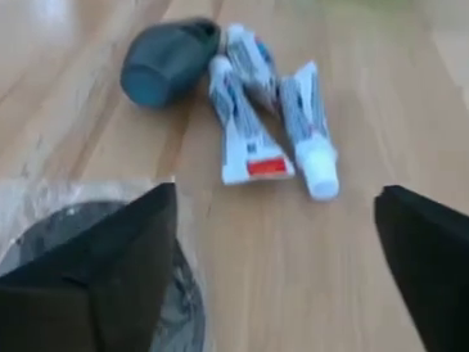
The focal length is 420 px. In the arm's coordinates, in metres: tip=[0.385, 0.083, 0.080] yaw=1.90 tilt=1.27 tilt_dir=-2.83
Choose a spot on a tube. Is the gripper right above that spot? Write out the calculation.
Tube: pixel (302, 104)
Going straight down, the gripper lands at: (250, 345)
Gap right in the picture ≈ 0.030 m
Gap up in the picture ≈ 0.123 m
Picture right, in the arm's axes = (cos(yaw), sin(yaw)) = (cos(1.90), sin(1.90)) = (-0.323, 0.946)
Picture up, in the arm's axes = (-sin(yaw), cos(yaw)) = (-0.946, -0.323)
Move = gap right · picture right + gap up · picture up = 0.030 · (-0.323, 0.946) + 0.123 · (-0.946, -0.323) = (-0.126, -0.011) m
New position = tip + move = (0.385, 0.083) + (-0.126, -0.011) = (0.259, 0.072) m
Length of the move = √((-0.126)² + (-0.011)²) = 0.126 m
Lined up (within 0.02 m)? 0.126 ≥ 0.02, so no
